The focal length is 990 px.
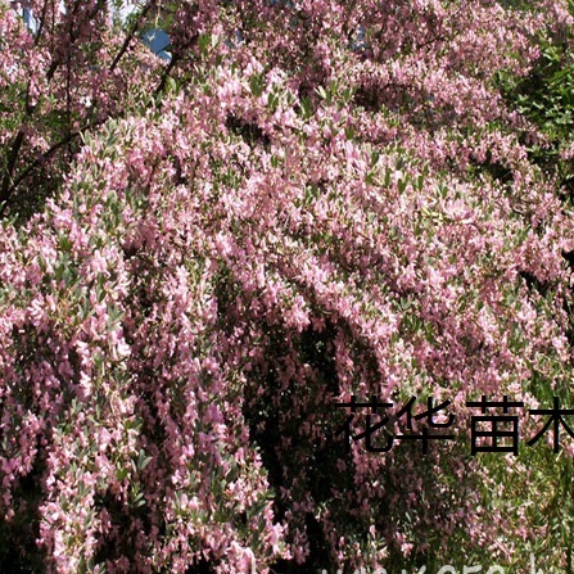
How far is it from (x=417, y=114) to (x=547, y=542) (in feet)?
7.46

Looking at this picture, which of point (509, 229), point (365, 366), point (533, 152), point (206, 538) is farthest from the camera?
point (533, 152)

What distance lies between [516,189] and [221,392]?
2.46 m

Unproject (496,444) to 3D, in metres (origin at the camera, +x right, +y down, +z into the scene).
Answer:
(0.66, 0.50, 3.17)

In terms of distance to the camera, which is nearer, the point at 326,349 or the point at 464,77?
the point at 326,349

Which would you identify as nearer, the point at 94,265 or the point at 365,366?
the point at 94,265

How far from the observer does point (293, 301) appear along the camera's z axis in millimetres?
2882

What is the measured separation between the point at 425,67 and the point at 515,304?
175 cm

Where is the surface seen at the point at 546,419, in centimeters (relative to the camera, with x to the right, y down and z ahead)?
(94, 48, 360)

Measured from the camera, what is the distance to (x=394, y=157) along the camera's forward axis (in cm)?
340

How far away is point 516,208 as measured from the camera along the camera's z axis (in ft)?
15.4

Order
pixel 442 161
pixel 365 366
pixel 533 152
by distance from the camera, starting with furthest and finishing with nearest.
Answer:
pixel 533 152 > pixel 442 161 > pixel 365 366

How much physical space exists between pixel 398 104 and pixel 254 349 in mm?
2136

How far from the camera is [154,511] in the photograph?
108 inches

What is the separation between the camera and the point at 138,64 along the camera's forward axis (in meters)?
4.76

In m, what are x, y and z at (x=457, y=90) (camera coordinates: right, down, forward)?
(0.83, -0.95, 4.74)

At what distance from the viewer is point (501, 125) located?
5.38 meters

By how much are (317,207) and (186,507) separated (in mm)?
1019

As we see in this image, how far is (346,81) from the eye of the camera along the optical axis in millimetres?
4031

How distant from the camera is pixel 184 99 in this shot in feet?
10.3

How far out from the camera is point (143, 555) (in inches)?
106

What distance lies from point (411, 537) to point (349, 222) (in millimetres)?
988

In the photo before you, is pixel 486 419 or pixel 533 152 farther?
pixel 533 152
